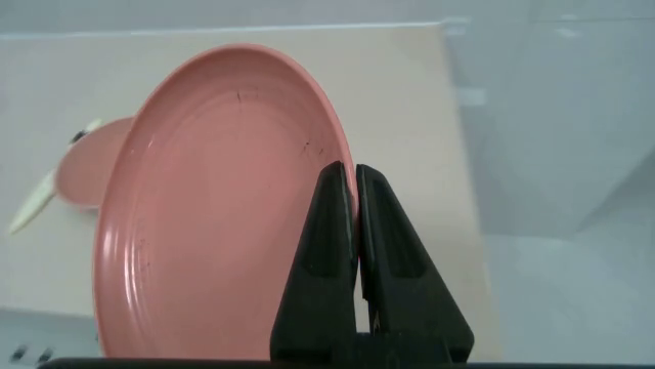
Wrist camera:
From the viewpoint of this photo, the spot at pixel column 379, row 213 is 9.5 cm away.
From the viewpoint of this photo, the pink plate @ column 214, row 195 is 17.2 cm away.
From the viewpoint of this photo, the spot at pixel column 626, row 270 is 107.4 cm away.
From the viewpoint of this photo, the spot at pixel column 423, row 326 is 6.8 cm away.
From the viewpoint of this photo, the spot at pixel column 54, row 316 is 35.3 cm away.
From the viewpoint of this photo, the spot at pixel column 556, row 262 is 110.0 cm away.
